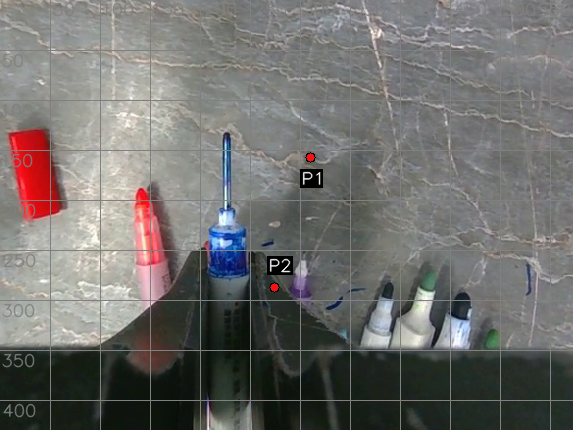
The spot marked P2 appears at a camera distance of 11.0cm.
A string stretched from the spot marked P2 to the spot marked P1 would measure 6.1cm.
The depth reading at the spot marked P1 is 15.8cm.
